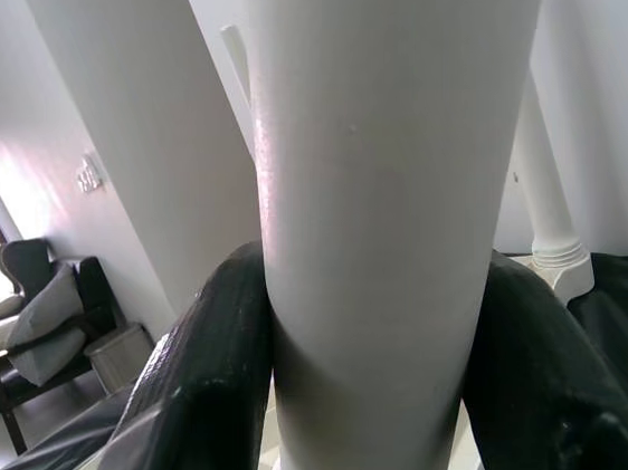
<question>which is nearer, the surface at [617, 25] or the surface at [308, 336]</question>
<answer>surface at [308, 336]</answer>
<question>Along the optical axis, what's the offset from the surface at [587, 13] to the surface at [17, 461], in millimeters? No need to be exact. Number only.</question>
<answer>231</answer>
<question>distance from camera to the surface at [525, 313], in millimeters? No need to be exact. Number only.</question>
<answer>63</answer>
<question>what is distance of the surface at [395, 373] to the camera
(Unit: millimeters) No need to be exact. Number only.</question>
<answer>65</answer>
